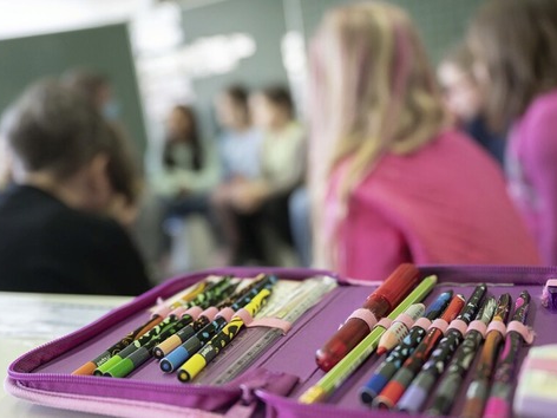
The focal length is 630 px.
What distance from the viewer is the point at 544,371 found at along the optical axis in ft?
1.16

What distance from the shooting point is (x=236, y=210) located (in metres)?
3.41

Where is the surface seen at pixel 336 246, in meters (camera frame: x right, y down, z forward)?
(0.10, 0.07, 1.10)

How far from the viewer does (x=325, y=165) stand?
1165 millimetres

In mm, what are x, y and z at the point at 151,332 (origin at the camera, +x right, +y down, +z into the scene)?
(-110, 107, 554)

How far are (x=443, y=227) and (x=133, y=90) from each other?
2.37 m

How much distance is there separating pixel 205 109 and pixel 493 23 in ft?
8.84

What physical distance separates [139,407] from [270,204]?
2842mm

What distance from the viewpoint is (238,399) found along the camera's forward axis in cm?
44

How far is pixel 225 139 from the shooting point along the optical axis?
3.71 metres

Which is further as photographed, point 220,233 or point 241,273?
point 220,233

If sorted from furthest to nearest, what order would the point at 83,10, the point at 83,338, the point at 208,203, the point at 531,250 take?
the point at 83,10
the point at 208,203
the point at 531,250
the point at 83,338

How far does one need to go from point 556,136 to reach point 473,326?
817mm

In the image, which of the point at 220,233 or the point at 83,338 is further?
the point at 220,233

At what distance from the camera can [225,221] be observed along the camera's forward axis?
137 inches

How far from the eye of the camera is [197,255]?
379cm

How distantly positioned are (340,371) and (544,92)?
1.04m

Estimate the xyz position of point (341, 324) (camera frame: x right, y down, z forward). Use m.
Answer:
(0.05, 0.10, 0.54)

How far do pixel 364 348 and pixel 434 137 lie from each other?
770mm

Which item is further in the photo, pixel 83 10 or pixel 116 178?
pixel 83 10

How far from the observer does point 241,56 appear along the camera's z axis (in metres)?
3.72

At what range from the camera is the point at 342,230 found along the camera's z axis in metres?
1.08

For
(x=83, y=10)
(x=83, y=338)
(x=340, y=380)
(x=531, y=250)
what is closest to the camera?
(x=340, y=380)
